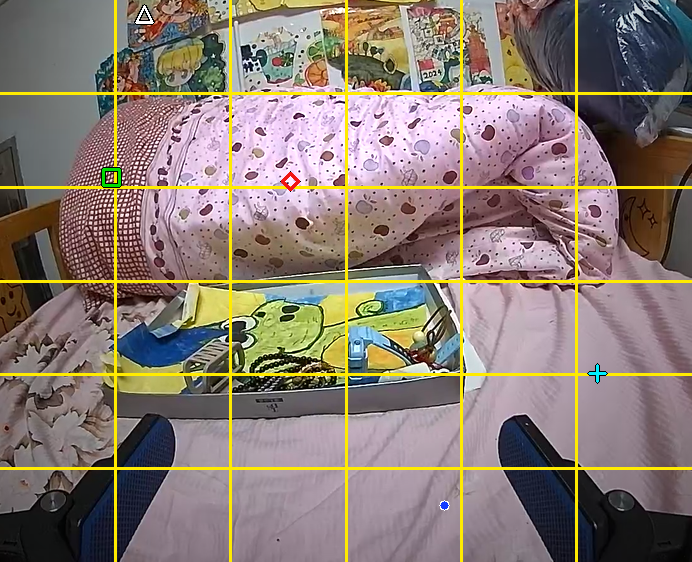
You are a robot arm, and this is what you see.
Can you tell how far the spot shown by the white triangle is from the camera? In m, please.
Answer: 0.976
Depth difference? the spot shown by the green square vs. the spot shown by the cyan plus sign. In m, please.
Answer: 0.283
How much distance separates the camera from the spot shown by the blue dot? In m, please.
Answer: 0.207
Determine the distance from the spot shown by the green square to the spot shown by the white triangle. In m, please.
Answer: 0.903
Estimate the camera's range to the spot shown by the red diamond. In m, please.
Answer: 0.489
